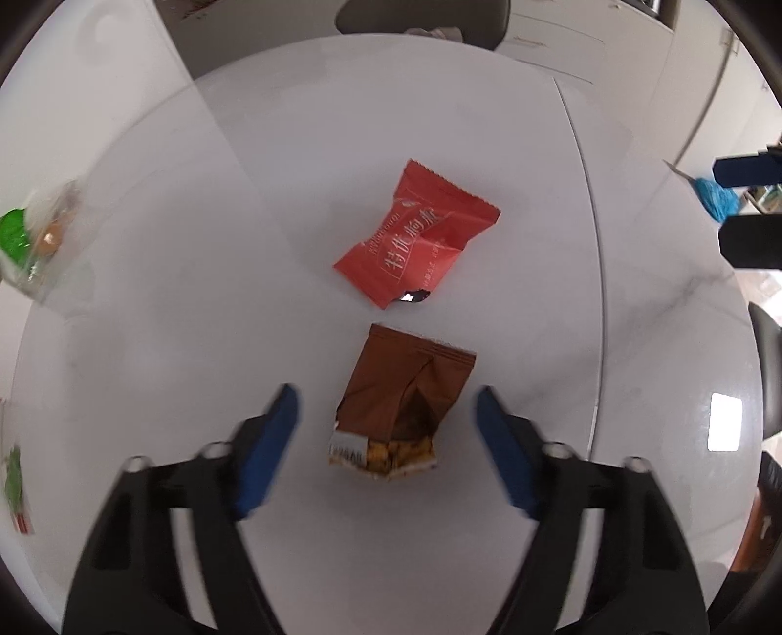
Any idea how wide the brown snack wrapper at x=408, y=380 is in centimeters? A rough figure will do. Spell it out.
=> four centimetres
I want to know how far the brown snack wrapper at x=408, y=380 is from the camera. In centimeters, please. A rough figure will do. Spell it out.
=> thirteen centimetres
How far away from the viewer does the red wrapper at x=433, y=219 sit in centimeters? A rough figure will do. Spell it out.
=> fourteen centimetres
